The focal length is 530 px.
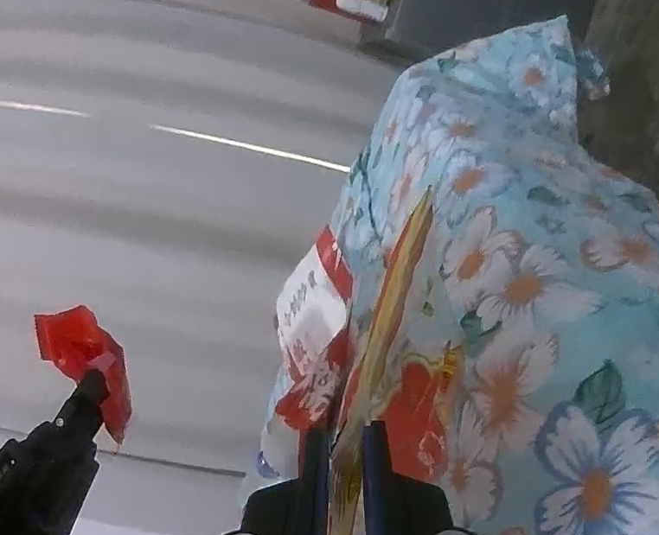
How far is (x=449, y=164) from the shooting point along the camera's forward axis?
348mm

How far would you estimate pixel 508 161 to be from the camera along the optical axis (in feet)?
1.055

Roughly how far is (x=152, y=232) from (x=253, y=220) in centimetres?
26.4

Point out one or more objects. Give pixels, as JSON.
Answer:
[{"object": "flat yellow-and-red packet", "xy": [390, 297]}]

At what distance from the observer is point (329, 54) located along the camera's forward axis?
1.152m

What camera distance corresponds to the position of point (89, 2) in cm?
103.0

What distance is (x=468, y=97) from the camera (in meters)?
0.432

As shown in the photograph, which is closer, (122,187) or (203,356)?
(122,187)

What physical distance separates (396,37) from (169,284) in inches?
33.45

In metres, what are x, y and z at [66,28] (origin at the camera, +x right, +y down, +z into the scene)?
(-0.608, -0.566, 1.042)

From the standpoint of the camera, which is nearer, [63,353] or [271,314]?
[63,353]

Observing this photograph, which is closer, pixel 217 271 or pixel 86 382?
pixel 86 382

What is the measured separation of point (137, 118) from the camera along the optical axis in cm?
115.2

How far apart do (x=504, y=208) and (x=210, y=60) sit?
3.385 ft

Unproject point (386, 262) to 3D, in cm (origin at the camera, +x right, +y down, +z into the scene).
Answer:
(4.5, -0.4, 42.7)

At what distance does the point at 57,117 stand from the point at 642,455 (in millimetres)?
1299

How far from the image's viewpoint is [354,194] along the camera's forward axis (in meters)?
0.551

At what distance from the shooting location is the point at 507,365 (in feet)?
0.746
